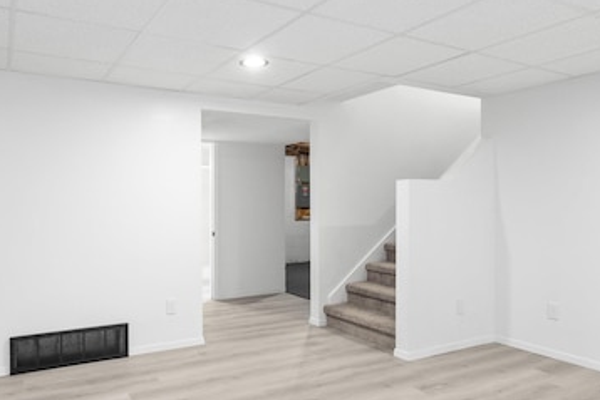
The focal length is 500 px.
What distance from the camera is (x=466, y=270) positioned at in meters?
4.58

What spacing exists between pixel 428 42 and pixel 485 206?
2.08m

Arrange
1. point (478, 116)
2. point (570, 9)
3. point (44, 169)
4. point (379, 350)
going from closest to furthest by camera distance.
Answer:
point (570, 9) < point (44, 169) < point (379, 350) < point (478, 116)

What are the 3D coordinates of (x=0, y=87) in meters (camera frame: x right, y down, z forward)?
(-2.22, -0.83, 3.53)

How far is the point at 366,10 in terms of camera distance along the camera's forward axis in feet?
8.59

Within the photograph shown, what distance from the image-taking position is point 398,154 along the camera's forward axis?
5831mm

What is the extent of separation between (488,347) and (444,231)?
3.64ft

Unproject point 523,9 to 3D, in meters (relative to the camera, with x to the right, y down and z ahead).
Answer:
(1.13, -0.97, 2.67)

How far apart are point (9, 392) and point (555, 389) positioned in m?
3.73

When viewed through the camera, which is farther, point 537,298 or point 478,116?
point 478,116

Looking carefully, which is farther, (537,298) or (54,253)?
(537,298)

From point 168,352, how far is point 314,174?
2.28 m

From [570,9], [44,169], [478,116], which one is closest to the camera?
[570,9]

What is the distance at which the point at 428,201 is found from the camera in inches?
172

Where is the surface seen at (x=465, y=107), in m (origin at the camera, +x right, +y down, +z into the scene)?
(2.07, -1.16, 6.54)

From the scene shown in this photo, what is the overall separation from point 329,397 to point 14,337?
92.9 inches

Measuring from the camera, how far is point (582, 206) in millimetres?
4089

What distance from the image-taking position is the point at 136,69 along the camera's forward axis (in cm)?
359

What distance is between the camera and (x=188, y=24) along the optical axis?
2.72 m

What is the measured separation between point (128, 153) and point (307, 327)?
2521 millimetres

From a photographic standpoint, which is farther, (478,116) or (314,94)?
(478,116)

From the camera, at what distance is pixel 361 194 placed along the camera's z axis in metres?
5.50

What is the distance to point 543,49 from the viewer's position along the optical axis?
3.35m
